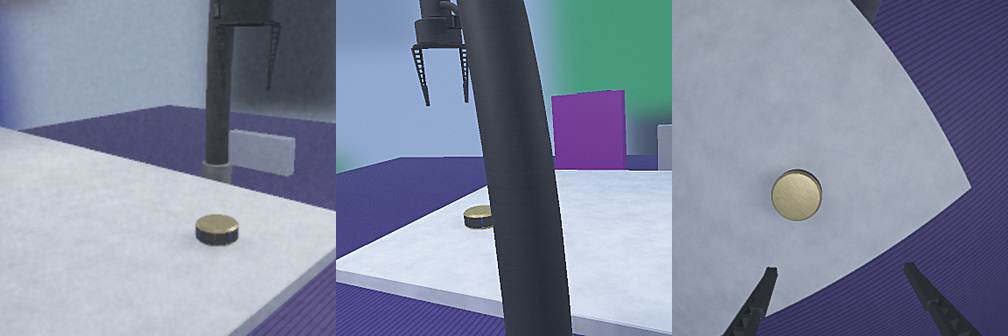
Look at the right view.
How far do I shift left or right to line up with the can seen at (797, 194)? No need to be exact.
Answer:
The side-to-side move that centers the gripper on the can seen at (797, 194) is 5 cm left.
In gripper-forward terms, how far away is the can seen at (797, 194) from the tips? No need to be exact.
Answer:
Projected onto the approach axis, the distance from the fingertips to the can seen at (797, 194) comes to 25 cm.
